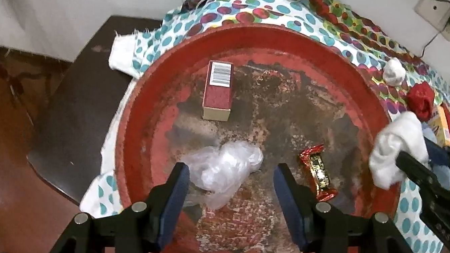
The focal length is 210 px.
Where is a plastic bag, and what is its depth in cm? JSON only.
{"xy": [226, 170], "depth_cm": 16.6}
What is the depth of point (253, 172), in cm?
20.9
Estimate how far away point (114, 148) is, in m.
0.337
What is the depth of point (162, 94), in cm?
23.4
